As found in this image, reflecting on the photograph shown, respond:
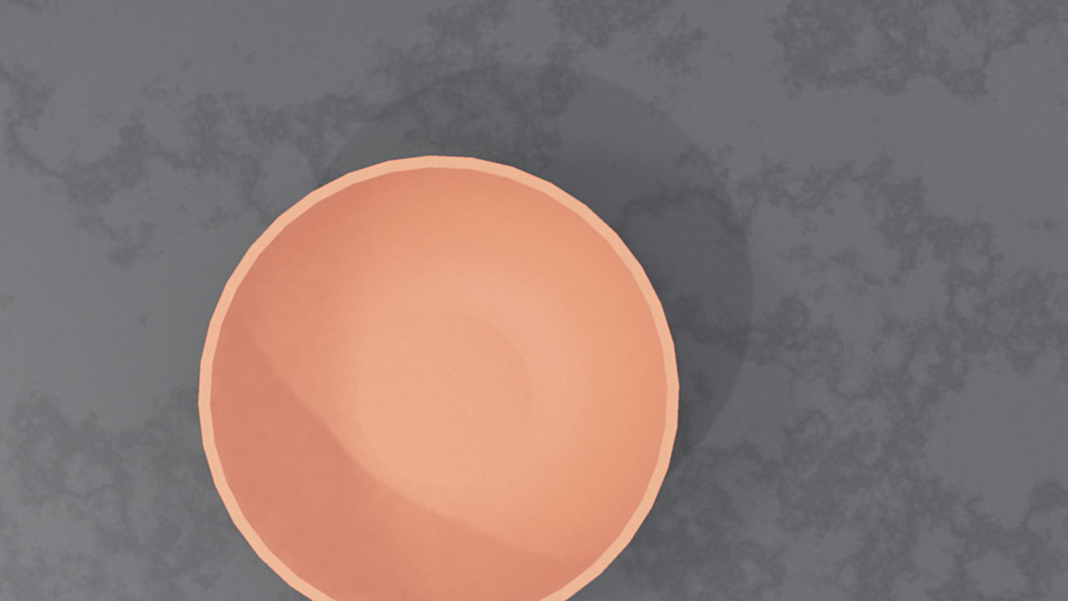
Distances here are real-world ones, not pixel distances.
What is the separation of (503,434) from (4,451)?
5.60 inches

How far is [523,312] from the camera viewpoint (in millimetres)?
712

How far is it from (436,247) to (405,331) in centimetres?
2.6

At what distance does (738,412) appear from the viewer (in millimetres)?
715

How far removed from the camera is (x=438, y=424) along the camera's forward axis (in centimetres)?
71.1

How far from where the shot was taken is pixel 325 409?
0.710m

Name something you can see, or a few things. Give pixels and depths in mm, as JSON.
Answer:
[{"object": "bowl", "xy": [438, 388], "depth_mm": 712}]

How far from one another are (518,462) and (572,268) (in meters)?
0.058

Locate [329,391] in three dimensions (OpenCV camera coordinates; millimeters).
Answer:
(-58, 26, 710)

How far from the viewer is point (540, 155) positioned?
2.362 ft

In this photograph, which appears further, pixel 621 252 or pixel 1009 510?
pixel 1009 510

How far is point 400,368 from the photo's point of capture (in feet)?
2.335

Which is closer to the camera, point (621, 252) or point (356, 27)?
point (621, 252)

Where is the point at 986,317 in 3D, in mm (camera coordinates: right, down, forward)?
(130, 5, 717)

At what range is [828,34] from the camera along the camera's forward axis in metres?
0.722

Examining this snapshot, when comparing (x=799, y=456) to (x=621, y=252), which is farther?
(x=799, y=456)

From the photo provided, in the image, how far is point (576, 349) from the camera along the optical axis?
2.320ft

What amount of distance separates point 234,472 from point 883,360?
187 mm
